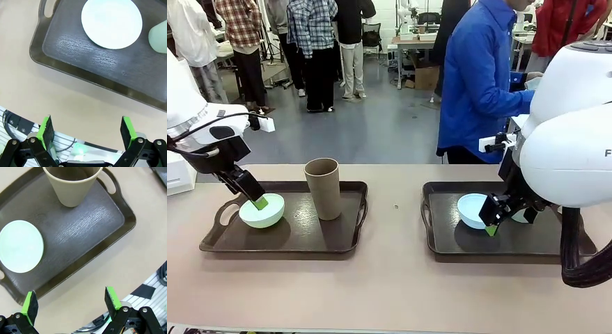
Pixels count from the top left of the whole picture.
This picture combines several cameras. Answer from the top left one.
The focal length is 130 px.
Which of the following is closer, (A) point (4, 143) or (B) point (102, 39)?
(B) point (102, 39)

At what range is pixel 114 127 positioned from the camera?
12.20 inches

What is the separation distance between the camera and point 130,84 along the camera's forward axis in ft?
0.916

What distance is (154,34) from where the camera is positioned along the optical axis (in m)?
0.223

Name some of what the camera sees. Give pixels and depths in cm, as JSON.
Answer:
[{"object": "tray", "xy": [101, 66], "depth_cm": 27.3}, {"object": "bowl", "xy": [112, 22], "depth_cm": 20.5}]

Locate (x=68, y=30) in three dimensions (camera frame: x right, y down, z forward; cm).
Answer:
(-3.4, -11.7, 25.8)

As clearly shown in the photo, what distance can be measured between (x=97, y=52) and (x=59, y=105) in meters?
0.153

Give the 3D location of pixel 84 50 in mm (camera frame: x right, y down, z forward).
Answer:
(1, -71, 266)

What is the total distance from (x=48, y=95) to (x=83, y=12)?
0.200 m

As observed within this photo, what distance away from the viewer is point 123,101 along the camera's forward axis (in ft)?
0.968

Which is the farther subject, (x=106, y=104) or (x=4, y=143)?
(x=4, y=143)

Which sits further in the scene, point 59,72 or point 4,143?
point 4,143

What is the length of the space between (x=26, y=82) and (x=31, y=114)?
0.086m

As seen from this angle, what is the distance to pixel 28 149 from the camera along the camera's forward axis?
85 millimetres

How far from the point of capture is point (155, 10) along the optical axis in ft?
0.794

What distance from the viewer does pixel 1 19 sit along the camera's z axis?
0.842 feet

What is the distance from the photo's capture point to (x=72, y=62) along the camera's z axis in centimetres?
27.3

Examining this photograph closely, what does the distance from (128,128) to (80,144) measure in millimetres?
434
